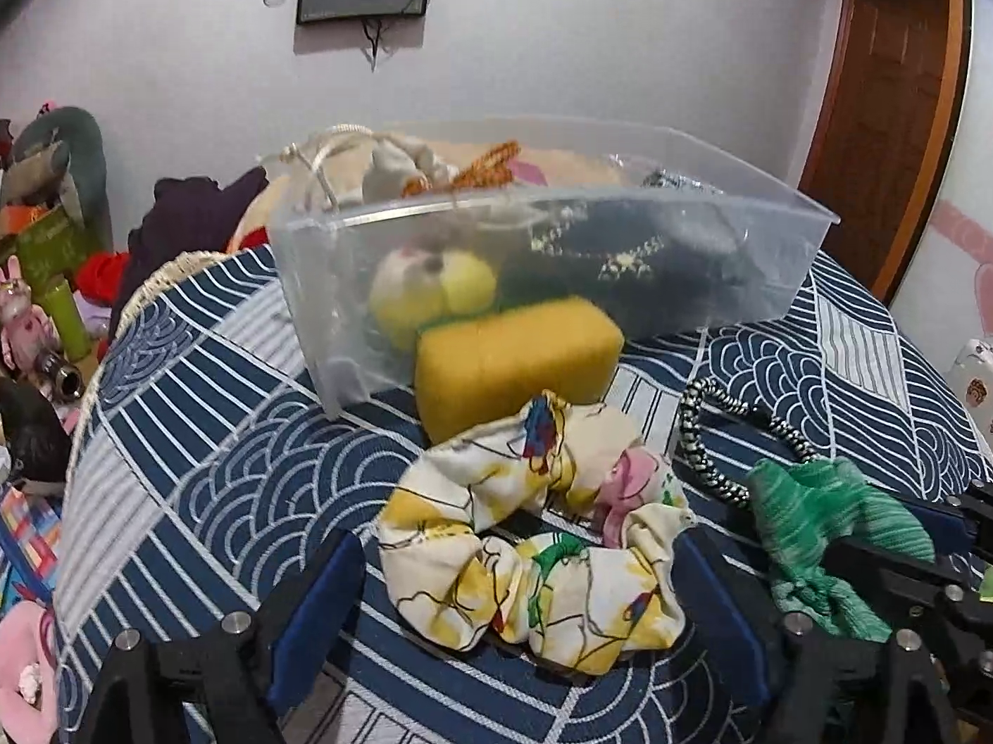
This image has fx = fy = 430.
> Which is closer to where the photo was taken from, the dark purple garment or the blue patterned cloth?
The closer one is the blue patterned cloth.
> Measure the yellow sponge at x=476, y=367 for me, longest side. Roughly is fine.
Approximately 0.07 m.
